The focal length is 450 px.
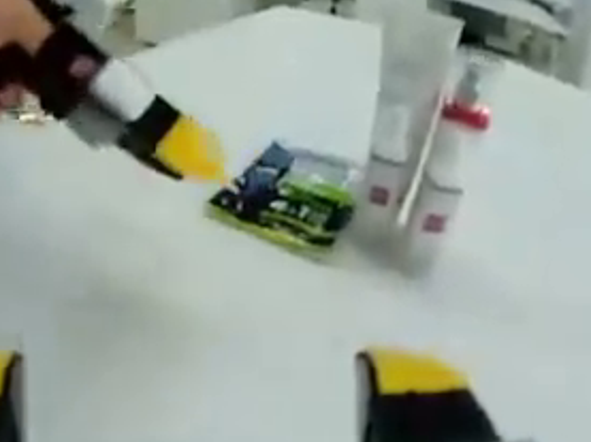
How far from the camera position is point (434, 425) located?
0.280 feet

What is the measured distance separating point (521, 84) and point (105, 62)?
87.9 centimetres

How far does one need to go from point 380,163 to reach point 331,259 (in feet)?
0.272

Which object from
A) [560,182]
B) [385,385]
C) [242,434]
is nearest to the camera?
[385,385]

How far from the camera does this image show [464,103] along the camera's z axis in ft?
0.965

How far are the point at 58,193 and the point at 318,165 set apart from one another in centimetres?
25.2

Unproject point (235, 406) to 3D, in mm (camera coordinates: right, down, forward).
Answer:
(-29, 106, 238)

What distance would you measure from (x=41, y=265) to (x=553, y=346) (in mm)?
394

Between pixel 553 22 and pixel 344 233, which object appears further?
pixel 553 22

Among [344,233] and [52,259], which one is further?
[344,233]

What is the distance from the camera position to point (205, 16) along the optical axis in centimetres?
262.8

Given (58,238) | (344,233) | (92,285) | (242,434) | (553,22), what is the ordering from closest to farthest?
(242,434) < (92,285) < (58,238) < (344,233) < (553,22)

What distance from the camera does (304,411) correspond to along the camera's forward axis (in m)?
0.242

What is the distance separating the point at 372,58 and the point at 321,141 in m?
0.379

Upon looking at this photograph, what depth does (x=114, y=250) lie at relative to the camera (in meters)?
0.317

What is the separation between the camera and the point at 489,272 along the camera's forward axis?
35.8cm

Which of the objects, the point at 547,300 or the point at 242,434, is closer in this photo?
the point at 242,434

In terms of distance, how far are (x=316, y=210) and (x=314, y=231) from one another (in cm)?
3.0

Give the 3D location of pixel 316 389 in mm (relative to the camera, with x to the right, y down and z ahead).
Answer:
(16, 101, 255)

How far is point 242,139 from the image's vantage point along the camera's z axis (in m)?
0.478

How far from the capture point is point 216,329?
0.279 metres

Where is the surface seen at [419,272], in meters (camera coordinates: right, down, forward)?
(0.099, 0.042, 0.345)

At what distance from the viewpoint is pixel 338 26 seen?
0.983 meters
